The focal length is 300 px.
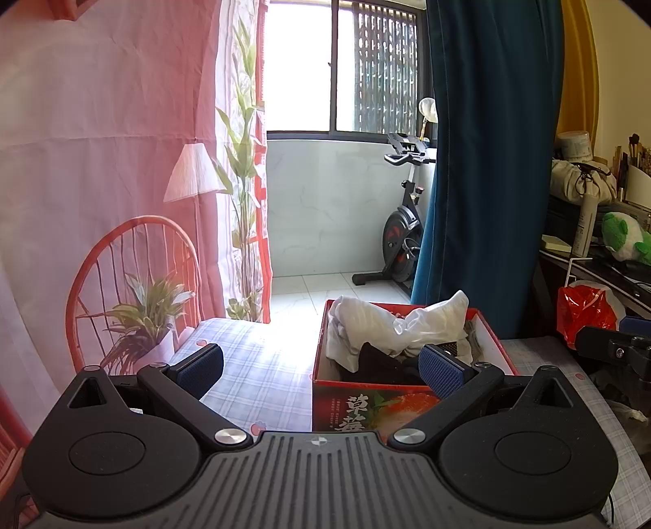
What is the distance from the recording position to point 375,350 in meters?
0.45

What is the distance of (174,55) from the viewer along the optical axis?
1.450 ft

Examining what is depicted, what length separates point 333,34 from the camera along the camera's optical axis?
1.76 meters

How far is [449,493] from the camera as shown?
41mm

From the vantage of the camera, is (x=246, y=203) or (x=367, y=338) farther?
(x=246, y=203)

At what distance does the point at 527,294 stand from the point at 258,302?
0.90 m

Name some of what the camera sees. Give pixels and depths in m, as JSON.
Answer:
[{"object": "checked table", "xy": [261, 366], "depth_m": 0.583}, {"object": "red cardboard box", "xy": [350, 403], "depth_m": 0.379}, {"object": "blue curtain", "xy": [488, 163], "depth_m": 0.539}]

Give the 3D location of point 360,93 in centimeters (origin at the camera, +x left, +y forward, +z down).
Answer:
(-30.5, 204.0, -139.5)

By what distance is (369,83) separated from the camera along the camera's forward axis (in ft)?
6.63

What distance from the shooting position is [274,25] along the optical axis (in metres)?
1.68

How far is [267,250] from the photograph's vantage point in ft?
3.90

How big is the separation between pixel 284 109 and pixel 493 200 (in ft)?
6.09

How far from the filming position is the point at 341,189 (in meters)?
2.14

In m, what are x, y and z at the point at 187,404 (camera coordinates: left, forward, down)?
(0.036, 0.071, 0.035)

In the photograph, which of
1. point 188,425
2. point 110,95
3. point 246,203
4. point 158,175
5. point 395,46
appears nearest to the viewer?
point 188,425

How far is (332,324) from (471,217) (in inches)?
14.92

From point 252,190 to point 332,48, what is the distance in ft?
5.42

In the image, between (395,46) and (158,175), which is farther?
(395,46)
